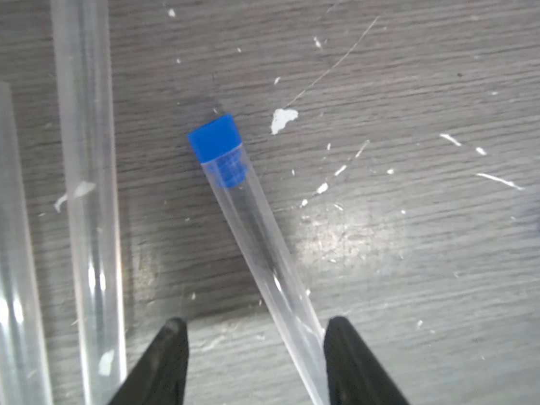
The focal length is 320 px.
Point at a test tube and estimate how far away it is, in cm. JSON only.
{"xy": [214, 139], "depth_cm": 10.3}
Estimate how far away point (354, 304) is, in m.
0.129
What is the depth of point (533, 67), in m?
0.123
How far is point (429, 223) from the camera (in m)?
0.128
